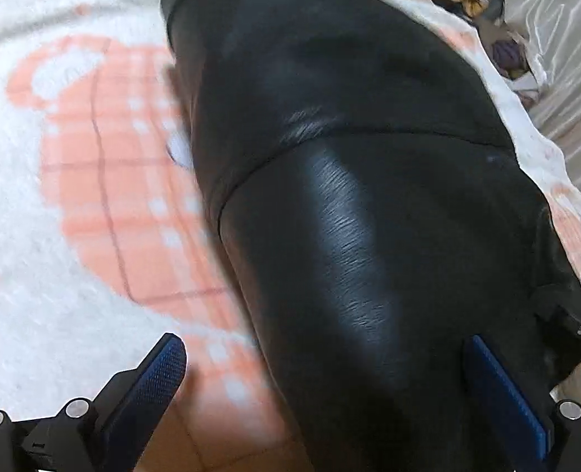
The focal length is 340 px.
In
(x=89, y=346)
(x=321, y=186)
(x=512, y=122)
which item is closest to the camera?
(x=321, y=186)

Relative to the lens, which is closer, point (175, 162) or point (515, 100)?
point (175, 162)

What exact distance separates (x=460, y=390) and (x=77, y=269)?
7.14 inches

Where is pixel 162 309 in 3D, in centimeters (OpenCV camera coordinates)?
(-6.4, 3.6, 16.0)

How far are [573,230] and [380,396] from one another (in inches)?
19.30

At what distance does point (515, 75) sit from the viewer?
1155 millimetres

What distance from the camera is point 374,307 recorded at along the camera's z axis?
0.103 meters

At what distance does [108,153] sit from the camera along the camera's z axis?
188 mm

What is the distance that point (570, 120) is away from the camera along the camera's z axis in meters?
1.103

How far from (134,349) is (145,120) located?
0.147m

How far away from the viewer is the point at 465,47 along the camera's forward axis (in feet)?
1.796

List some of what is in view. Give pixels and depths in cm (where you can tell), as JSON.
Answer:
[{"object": "black leather garment", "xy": [367, 223], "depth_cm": 10.9}, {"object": "peach-and-white blanket", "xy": [17, 180]}]

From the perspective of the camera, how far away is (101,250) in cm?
16.3

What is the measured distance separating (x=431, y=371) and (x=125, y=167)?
191 mm

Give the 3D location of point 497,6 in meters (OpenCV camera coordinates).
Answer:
(1.033, -1.212, 1.230)

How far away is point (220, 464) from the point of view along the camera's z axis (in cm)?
13.2

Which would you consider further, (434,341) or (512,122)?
(512,122)

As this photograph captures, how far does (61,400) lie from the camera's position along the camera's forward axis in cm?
12.2
